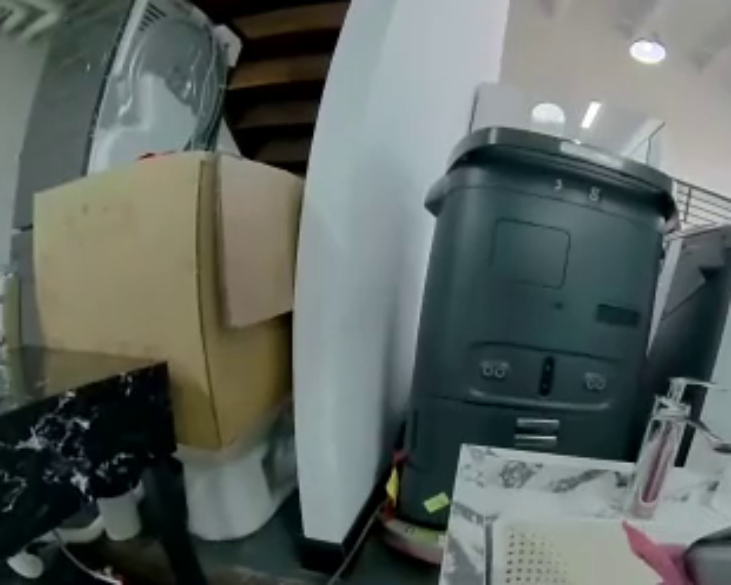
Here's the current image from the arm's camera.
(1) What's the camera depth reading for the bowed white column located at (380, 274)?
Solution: 913 millimetres
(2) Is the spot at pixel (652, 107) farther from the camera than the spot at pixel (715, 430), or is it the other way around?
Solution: the spot at pixel (652, 107)
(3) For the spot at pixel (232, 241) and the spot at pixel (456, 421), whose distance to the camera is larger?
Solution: the spot at pixel (456, 421)
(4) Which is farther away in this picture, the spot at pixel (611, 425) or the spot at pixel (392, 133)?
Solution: the spot at pixel (392, 133)
